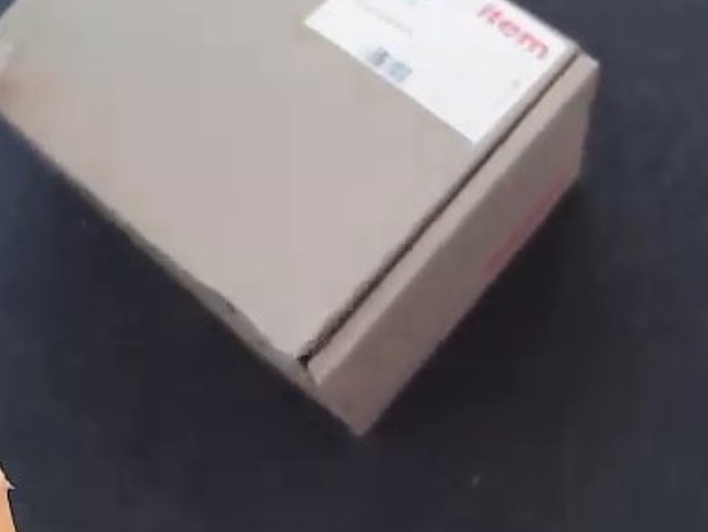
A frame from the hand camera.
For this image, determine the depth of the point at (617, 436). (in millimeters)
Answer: 344 mm
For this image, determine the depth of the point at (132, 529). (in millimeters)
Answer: 357 mm
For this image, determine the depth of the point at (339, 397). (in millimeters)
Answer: 301 mm
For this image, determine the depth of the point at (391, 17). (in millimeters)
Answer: 301 mm
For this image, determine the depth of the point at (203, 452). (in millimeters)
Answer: 363 mm
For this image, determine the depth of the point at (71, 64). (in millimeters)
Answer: 324 mm
